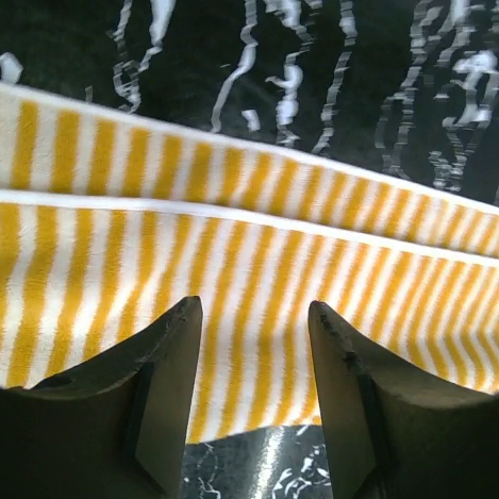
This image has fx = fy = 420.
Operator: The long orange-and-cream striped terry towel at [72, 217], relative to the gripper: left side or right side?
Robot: Left
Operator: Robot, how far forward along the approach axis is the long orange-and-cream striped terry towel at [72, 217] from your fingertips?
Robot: 2 in
